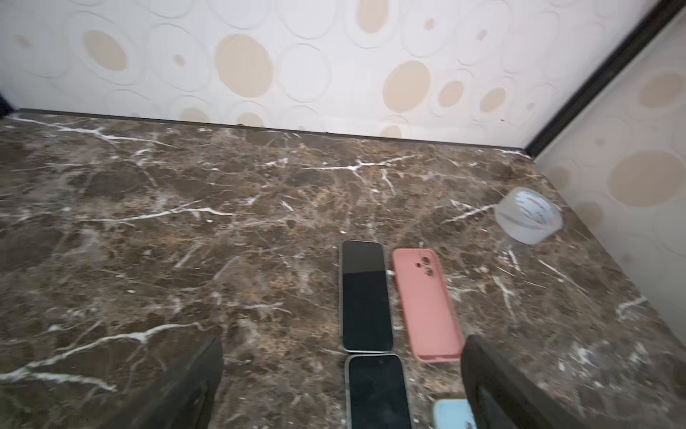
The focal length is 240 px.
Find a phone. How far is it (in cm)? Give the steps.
Pixel: (365, 302)
Edge pixels: (339, 296), (388, 296)
Span in the image = 388 - 339 = 49 px
Actual span ≈ 6.9 cm
Depth = focal length * actual span / span in the image = 240 * 6.9 / 49 = 33.8 cm
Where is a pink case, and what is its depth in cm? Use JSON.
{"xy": [434, 333], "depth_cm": 32.5}
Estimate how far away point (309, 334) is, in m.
0.299
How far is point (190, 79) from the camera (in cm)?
45.8
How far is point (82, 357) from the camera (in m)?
0.248
